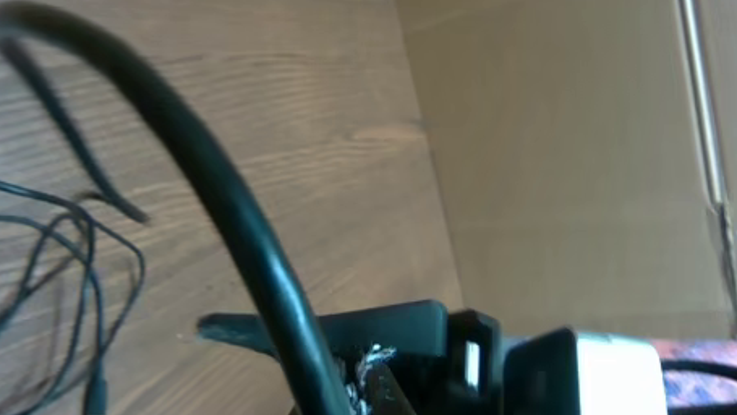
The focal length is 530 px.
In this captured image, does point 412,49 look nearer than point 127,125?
No

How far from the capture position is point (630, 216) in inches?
33.66

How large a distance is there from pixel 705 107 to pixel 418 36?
47.2 centimetres

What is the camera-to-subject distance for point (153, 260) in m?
0.47

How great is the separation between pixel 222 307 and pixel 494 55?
0.63 metres

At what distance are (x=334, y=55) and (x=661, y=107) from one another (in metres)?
0.50

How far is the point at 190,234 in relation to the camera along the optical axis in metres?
0.51

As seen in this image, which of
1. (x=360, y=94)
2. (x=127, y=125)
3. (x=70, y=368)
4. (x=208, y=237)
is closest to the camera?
(x=70, y=368)

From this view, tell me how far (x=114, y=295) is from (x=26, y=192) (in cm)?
10.8

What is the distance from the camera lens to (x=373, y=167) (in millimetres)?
819

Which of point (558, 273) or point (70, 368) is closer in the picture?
point (70, 368)

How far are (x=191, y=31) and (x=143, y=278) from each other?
0.855 feet

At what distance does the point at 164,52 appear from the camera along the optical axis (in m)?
0.51

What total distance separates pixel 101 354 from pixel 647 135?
2.589ft

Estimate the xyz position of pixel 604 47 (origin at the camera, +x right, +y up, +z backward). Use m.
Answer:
(0.365, 0.246, -0.810)

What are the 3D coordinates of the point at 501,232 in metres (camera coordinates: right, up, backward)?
(0.243, -0.046, -0.970)

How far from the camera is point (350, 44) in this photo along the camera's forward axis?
809mm

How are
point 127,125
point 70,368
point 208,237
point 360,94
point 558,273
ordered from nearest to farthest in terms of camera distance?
1. point 70,368
2. point 127,125
3. point 208,237
4. point 360,94
5. point 558,273

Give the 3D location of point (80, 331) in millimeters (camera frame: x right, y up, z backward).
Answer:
(-228, -98, -413)

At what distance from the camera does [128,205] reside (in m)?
0.46

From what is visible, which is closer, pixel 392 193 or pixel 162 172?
pixel 162 172

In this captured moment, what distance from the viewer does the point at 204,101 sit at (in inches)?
21.61

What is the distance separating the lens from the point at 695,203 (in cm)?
80.3
